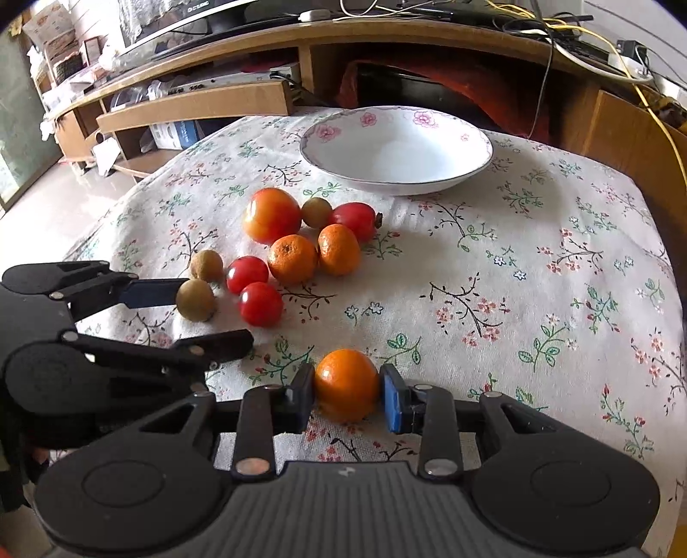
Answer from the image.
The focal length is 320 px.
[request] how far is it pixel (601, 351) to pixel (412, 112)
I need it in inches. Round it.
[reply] 12 in.
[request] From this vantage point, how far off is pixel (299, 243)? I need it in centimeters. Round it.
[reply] 20 cm.
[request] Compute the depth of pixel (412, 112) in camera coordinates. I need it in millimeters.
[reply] 324 mm.
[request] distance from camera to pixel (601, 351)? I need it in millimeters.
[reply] 154 mm.
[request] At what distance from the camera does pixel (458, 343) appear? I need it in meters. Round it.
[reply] 0.18 m.
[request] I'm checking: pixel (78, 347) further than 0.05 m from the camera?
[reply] Yes.
